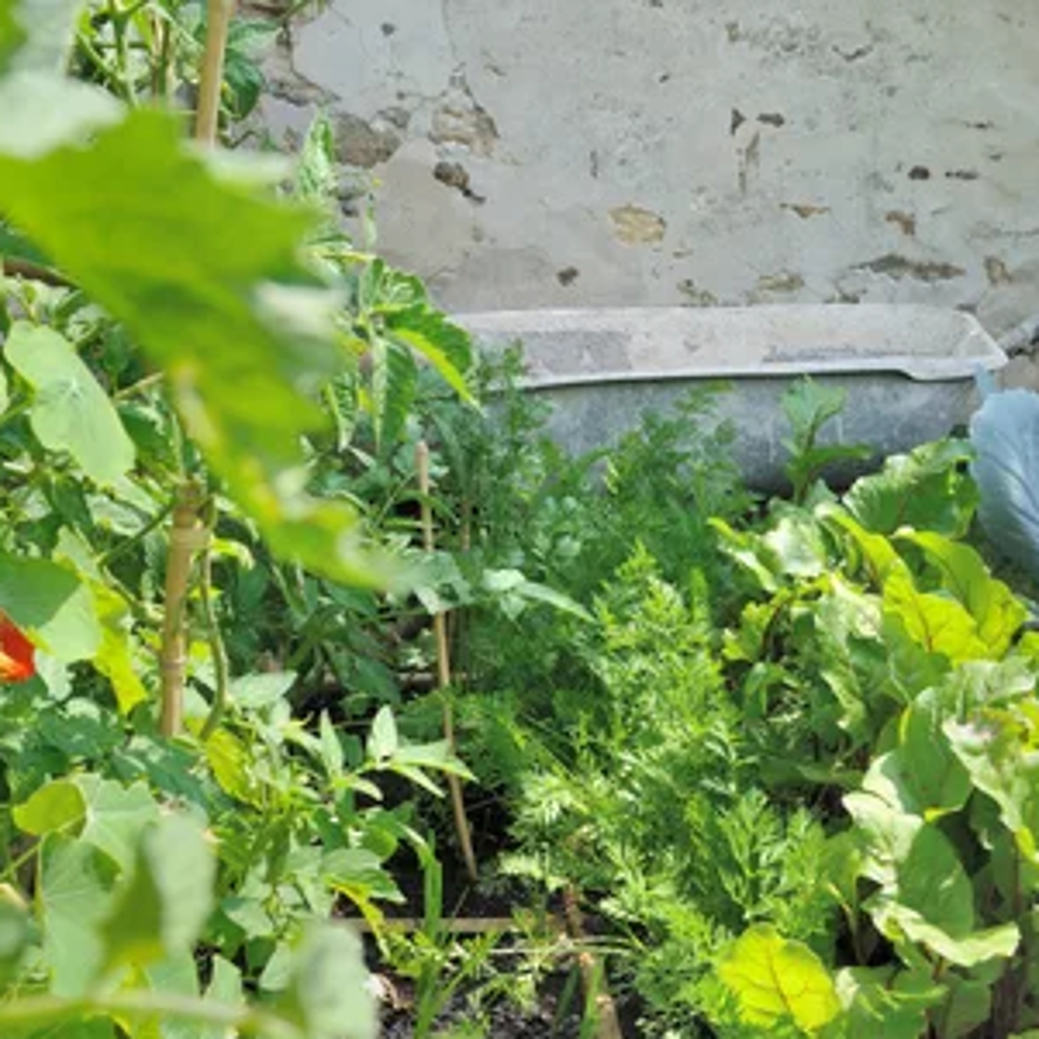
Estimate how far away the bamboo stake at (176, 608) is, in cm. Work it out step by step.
Opposite edges: (192, 481), (163, 735)
Actual span ≈ 15.8 cm
Span in the image = √((192 - 163)² + (735 - 481)²) = 256 px
Focal length ≈ 1990 px
Distance = focal length × actual span / span in the image = 1990 × 15.8 / 256 = 122.8 cm
